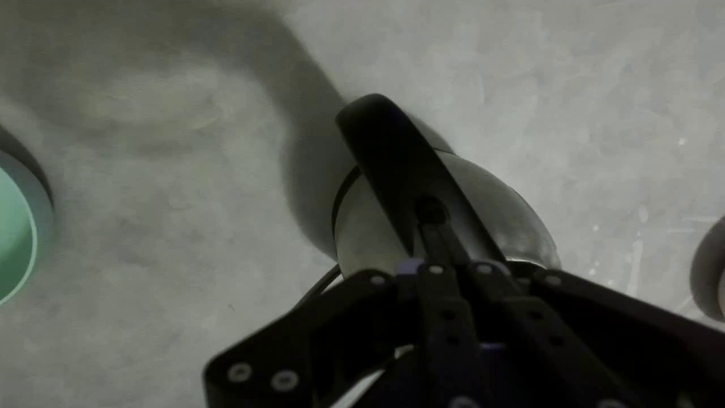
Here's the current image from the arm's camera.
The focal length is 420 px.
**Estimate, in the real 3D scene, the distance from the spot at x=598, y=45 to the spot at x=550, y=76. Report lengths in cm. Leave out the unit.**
5.6

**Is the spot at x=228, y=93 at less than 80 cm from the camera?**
Yep.

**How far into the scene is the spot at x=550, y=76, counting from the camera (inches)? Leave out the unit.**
16.3

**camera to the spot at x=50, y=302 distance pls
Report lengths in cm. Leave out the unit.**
41.0

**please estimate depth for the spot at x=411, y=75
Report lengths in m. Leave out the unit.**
0.398

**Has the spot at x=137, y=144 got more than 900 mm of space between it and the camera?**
Nope.

